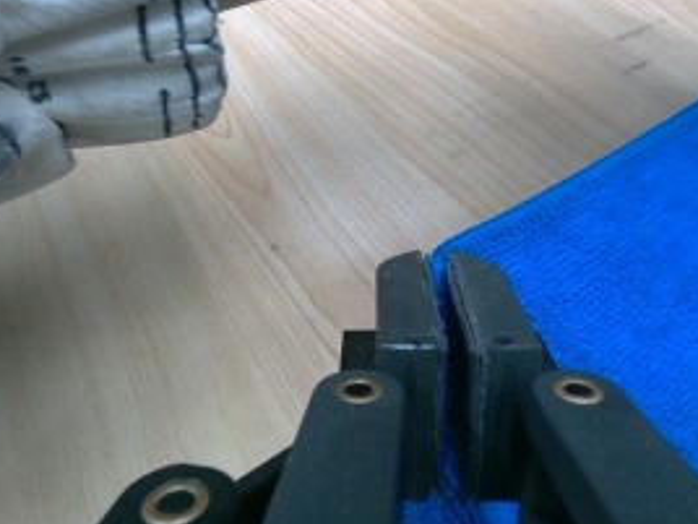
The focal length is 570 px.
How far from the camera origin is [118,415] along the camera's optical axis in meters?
0.175

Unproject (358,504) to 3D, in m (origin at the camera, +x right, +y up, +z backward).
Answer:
(0.001, -0.022, -0.052)

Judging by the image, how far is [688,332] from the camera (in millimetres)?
167

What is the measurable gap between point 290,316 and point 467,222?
0.072 m

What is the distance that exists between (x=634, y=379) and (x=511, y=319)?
0.333 feet

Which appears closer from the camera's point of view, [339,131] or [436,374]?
[436,374]

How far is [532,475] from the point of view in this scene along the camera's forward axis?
2.72 inches

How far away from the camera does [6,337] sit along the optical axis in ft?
0.648

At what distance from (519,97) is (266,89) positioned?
0.115 m

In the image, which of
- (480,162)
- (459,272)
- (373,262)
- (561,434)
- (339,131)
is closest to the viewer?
(561,434)

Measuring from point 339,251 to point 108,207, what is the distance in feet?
0.321

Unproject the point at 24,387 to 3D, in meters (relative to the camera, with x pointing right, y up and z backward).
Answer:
(-0.102, -0.040, -0.185)

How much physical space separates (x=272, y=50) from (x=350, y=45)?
0.039 metres

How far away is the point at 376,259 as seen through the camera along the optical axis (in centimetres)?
19.9

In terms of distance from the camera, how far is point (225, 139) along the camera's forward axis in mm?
248

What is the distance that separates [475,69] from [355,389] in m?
0.222

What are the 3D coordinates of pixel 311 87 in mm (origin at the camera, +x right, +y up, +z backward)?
(-17, 81, -263)

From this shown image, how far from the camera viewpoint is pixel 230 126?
0.828ft

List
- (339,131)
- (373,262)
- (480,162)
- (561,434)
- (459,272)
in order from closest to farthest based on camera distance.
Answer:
(561,434) < (459,272) < (373,262) < (480,162) < (339,131)

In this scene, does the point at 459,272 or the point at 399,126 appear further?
the point at 399,126

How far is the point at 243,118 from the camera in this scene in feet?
0.835

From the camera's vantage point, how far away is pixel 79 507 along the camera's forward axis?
0.160 m

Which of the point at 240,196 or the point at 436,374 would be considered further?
the point at 240,196
